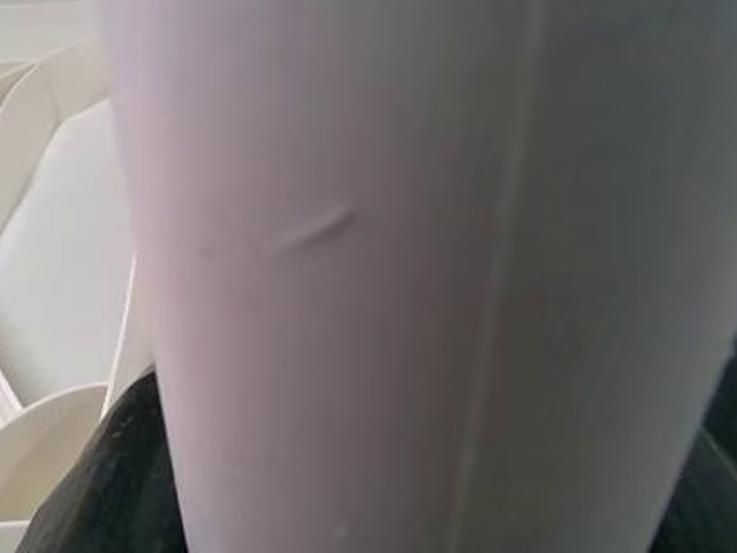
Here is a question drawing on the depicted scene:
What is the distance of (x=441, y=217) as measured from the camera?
0.05m

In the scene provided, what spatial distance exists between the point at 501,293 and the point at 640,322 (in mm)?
11

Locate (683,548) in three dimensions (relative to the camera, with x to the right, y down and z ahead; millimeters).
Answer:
(25, 21, 60)

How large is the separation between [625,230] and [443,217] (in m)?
0.01

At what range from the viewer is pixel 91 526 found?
0.185 ft

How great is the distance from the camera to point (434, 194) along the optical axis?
0.153ft

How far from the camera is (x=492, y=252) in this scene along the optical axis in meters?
0.05

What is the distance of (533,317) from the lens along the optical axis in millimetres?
51

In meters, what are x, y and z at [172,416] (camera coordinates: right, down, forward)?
(-0.015, 0.011, 0.055)

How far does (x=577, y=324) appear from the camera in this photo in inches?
2.04

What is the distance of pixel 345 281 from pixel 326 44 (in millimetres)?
16

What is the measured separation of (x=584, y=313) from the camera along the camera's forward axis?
52 mm

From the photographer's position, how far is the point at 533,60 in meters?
0.04

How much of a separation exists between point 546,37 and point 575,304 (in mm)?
18

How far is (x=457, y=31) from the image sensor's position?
0.140ft

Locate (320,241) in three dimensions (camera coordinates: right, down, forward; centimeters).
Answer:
(-0.3, -0.2, 4.9)
